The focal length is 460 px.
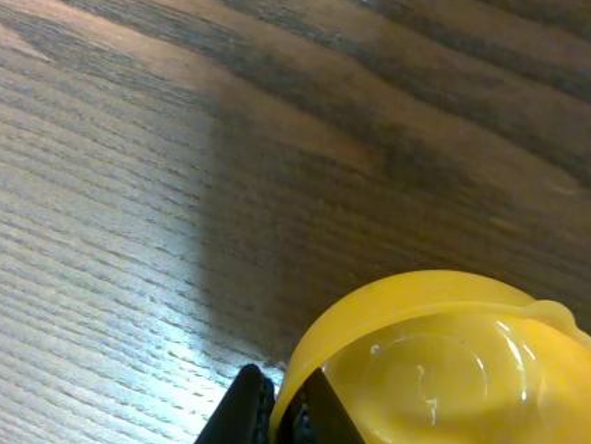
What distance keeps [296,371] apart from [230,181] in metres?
0.04

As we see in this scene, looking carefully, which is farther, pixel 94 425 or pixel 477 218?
pixel 94 425

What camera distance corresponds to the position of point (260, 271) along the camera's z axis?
10.1 centimetres

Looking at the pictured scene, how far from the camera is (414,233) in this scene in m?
0.10

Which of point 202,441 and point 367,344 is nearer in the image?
point 202,441

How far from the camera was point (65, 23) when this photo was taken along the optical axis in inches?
3.72

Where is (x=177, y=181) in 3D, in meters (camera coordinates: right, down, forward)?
(-0.026, -0.009, 0.099)

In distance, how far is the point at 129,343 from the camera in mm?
108

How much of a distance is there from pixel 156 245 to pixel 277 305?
31mm

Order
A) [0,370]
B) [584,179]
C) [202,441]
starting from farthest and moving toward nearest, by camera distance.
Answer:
1. [0,370]
2. [584,179]
3. [202,441]

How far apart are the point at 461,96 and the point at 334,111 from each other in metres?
0.03

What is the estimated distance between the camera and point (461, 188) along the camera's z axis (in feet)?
0.31

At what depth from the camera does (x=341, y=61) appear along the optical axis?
9.1cm

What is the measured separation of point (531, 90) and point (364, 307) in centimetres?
5.3

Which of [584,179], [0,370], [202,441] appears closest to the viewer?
[202,441]

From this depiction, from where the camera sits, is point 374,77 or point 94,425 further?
point 94,425

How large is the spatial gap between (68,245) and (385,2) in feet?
0.28

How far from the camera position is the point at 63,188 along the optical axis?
0.335ft

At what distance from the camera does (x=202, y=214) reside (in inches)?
3.94

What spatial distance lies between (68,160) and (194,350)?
0.171 ft

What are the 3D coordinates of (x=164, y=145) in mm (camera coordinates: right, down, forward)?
(-28, -16, 98)

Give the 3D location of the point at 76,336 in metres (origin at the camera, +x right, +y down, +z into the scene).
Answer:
(-0.054, 0.028, 0.110)

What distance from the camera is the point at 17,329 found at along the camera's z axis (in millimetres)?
111
